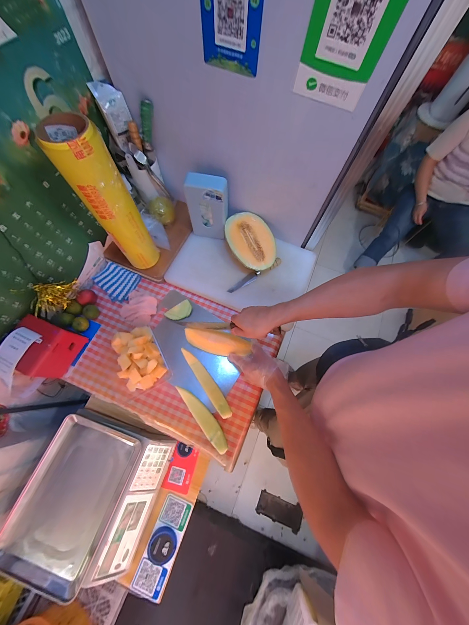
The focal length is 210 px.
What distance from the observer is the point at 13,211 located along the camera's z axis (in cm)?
44.9

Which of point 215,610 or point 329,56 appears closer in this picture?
point 329,56

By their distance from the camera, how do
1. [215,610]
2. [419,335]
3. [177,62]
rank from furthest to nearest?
[215,610], [177,62], [419,335]

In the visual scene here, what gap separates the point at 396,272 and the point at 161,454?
29.83 inches

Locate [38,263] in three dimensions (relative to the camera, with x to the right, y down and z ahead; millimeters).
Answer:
(-502, -125, 527)

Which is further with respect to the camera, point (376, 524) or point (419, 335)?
point (419, 335)

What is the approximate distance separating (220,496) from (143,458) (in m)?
0.888

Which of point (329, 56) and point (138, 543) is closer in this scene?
point (329, 56)

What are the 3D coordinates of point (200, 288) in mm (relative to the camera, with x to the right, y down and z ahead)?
(-110, -77, 670)

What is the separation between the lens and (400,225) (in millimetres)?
1305

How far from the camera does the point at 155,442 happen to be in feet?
2.003

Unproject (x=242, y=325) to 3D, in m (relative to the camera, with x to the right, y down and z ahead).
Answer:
(0.018, 0.029, 0.459)

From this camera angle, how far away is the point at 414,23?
11.16 inches

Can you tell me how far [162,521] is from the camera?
2.004 feet

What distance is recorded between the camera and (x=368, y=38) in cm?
31.6

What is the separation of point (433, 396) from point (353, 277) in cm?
21.5

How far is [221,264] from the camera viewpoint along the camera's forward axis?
2.302 feet

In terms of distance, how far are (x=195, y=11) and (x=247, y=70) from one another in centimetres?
12.0

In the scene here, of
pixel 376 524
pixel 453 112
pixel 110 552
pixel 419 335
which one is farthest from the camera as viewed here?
pixel 453 112

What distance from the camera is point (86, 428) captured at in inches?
23.06

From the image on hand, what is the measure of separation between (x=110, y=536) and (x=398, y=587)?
668 millimetres

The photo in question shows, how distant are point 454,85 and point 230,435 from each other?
216.8 centimetres

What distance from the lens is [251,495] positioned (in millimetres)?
1210
